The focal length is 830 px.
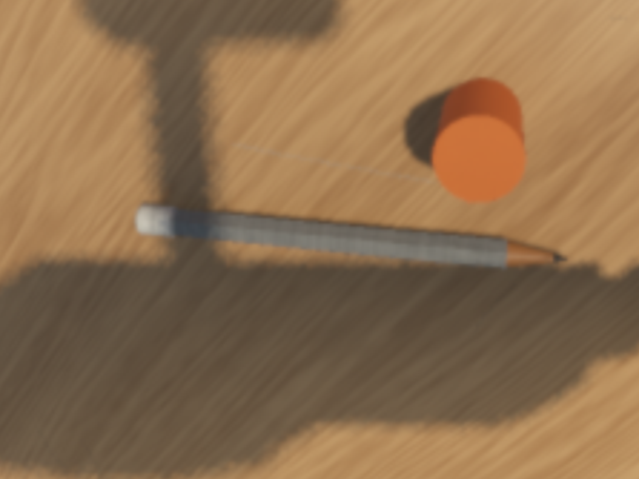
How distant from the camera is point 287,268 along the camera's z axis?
0.20 meters

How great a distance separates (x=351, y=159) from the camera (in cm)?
18.5

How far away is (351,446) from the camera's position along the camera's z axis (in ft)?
0.73

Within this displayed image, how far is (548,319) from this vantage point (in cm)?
19.3

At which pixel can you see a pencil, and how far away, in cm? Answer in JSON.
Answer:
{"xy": [339, 239], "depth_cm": 18.7}

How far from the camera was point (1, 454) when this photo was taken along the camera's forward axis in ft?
0.83

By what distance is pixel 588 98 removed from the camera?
0.550 ft

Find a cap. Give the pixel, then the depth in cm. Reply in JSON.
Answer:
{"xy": [479, 141], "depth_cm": 14.9}

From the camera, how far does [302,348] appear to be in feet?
0.69
